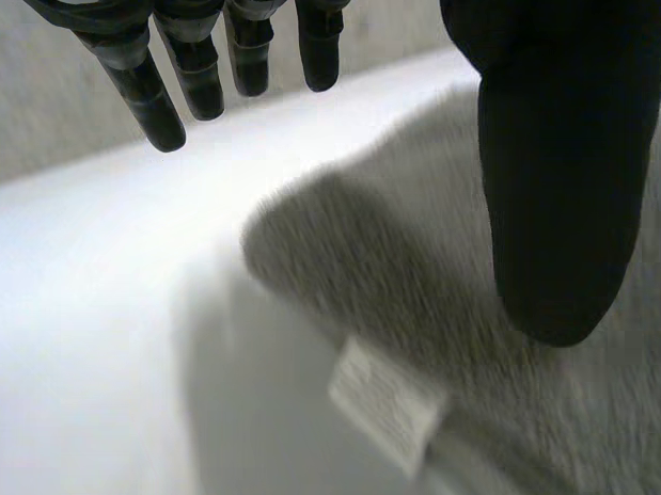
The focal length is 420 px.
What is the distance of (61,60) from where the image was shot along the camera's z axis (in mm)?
561

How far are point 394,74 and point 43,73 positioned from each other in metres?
0.492

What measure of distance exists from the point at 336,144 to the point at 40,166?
468mm

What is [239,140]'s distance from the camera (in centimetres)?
51.1

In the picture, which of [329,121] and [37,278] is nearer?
[37,278]

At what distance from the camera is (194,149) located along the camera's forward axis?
0.514 m

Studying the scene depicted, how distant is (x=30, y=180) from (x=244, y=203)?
412mm

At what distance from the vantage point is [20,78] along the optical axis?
0.554 m

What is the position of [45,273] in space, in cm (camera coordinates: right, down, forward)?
(-21.0, 1.9, 30.9)

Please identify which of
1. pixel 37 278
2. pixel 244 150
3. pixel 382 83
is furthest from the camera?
pixel 382 83

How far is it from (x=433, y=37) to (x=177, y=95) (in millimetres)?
444

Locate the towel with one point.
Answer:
[398, 268]

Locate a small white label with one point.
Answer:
(383,404)

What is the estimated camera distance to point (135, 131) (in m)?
0.627

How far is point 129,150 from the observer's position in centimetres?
59.7

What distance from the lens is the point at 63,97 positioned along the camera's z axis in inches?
22.81

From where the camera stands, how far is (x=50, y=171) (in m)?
0.597

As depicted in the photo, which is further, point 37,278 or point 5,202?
point 5,202

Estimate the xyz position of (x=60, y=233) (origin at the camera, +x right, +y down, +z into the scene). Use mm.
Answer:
(-240, -13, 372)
